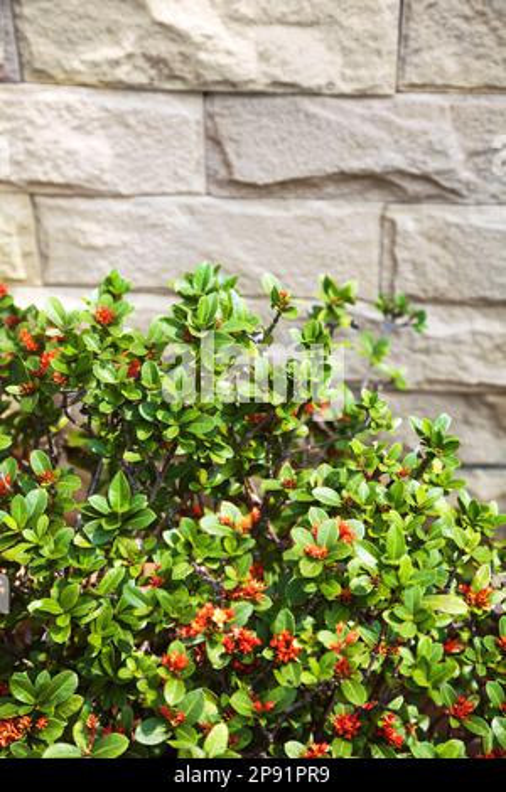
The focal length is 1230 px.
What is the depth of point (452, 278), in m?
1.42
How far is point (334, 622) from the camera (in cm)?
106.0
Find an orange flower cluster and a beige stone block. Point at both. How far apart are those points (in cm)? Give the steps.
Orange flower cluster: pixel (206, 620), depth ≈ 104.2 cm
Beige stone block: pixel (209, 238), depth ≈ 140.1 cm
Gap across the image ≈ 37.0 cm
Depth gap = 140.1 − 104.2 = 35.9 cm
Straight-line distance = √(gap across the image² + depth gap²) = √(37.0² + 35.9²) = 51.6 cm
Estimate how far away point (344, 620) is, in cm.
106.2
